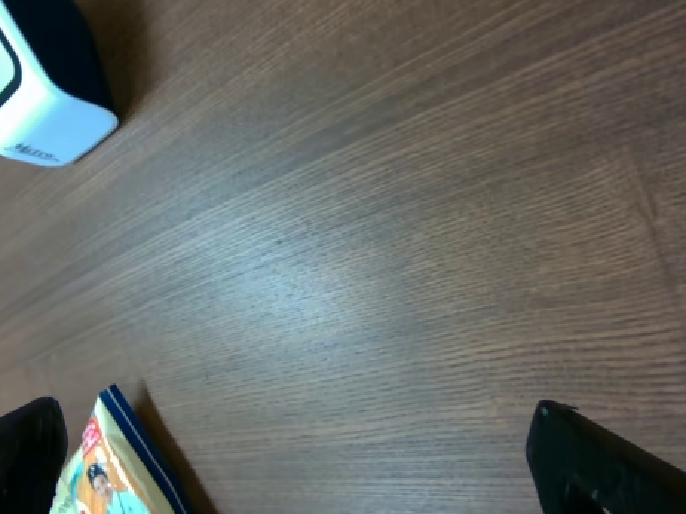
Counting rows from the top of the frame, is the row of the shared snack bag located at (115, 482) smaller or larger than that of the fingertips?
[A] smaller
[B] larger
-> [B] larger
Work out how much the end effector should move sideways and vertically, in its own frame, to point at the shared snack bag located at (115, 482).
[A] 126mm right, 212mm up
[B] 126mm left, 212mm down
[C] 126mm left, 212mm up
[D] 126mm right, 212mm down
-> [B] 126mm left, 212mm down
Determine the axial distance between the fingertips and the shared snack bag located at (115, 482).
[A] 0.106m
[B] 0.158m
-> [B] 0.158m
